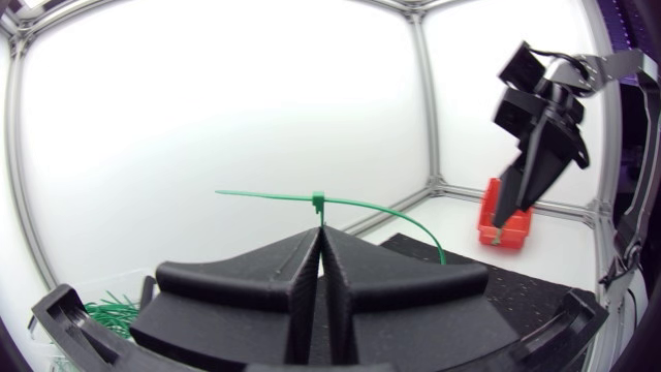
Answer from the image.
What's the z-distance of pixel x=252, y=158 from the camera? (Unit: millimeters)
529 millimeters
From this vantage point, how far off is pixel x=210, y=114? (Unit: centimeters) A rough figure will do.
46 centimeters
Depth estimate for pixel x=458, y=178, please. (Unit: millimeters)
820 millimeters
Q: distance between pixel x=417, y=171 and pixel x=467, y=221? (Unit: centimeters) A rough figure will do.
31 centimeters
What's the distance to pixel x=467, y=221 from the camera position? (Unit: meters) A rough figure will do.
0.62 meters
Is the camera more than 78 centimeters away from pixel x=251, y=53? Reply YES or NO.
NO
